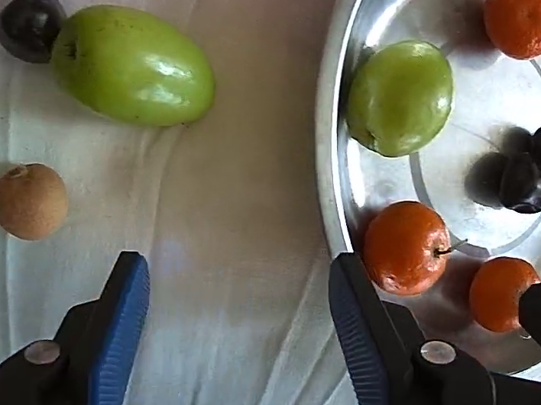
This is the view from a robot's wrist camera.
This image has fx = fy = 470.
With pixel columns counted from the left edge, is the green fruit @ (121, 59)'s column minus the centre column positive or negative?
negative
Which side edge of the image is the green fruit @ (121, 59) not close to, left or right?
right
